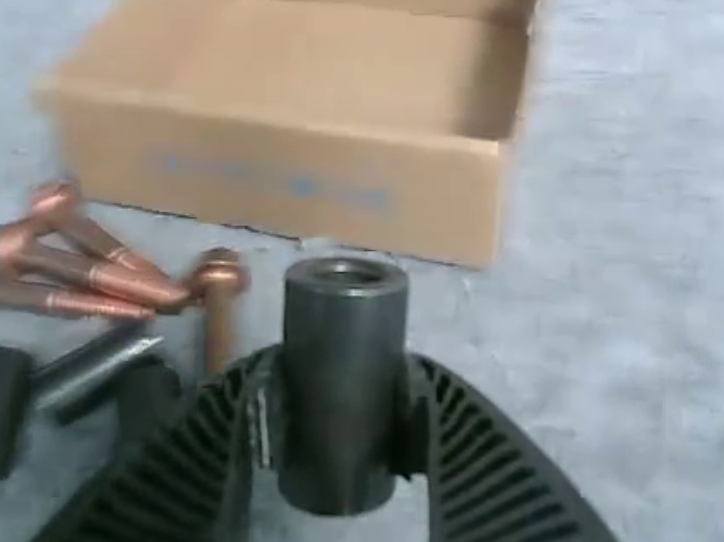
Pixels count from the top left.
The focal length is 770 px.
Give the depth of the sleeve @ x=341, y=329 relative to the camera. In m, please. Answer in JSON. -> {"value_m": 0.115}
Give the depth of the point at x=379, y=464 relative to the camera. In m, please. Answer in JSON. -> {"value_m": 0.122}
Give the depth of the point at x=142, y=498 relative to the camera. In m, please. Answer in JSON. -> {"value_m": 0.091}
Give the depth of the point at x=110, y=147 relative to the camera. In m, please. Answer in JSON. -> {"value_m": 0.255}
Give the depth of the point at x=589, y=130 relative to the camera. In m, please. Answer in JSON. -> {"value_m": 0.293}
